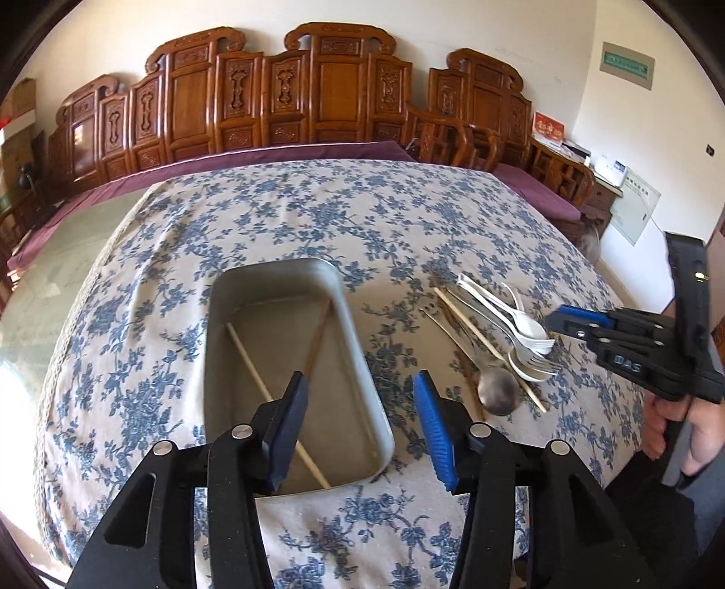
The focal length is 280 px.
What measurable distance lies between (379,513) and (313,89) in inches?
55.85

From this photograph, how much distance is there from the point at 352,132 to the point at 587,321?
1292 millimetres

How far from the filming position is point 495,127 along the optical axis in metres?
1.206

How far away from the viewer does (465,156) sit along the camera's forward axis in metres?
0.775

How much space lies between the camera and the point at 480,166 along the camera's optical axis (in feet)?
2.944

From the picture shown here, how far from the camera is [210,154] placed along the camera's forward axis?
3.363ft

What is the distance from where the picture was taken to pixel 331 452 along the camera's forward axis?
0.202 meters

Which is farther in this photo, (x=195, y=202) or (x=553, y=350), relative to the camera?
(x=195, y=202)

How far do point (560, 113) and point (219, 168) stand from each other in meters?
2.110

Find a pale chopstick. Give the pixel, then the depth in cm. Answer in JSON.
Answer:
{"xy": [250, 364], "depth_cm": 24.3}

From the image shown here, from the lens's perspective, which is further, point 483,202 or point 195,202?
point 483,202

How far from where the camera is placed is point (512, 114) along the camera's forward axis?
1.163m

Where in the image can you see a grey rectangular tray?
(359, 360)

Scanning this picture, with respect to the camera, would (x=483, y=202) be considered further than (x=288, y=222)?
Yes

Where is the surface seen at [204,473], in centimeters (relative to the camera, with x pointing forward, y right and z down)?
(6.1, -4.6, 4.8)

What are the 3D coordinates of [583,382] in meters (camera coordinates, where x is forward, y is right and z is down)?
(0.264, 0.284, 0.094)

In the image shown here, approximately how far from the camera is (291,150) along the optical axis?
1.015 m

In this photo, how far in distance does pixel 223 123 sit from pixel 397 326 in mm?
1278

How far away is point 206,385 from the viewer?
0.576 ft

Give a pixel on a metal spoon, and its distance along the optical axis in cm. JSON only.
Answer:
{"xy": [496, 389], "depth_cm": 24.1}
